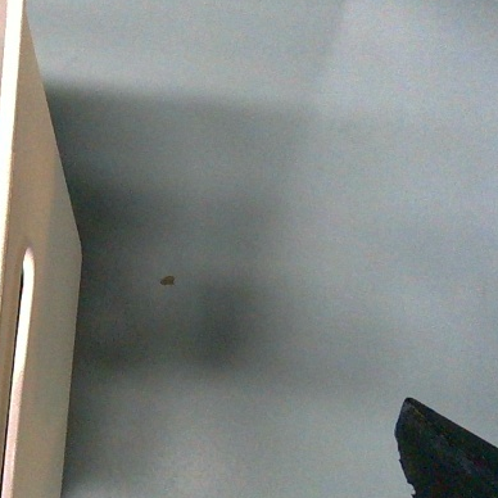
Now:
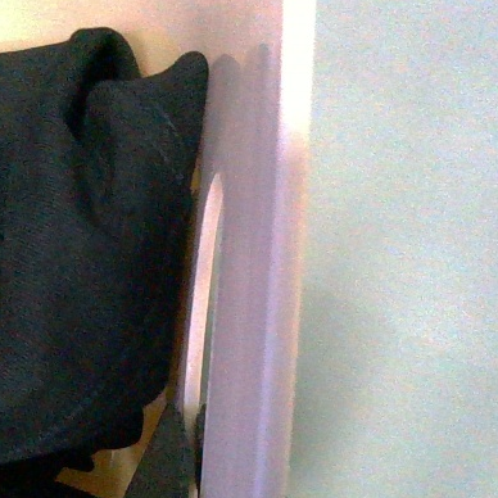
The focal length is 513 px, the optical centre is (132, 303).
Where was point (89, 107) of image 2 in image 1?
moved
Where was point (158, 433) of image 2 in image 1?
on the gripper
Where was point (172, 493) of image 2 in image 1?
on the gripper
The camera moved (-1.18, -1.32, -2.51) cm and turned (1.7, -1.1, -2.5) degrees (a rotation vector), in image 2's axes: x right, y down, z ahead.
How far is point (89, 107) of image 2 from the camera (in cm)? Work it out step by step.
Same point in image 1: it moved, so can't triangulate
Depth ≈ 13.0 cm
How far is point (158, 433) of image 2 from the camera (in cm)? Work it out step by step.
Same point in image 1: it moves with the camera, so can't triangulate
Depth ≈ 8.4 cm
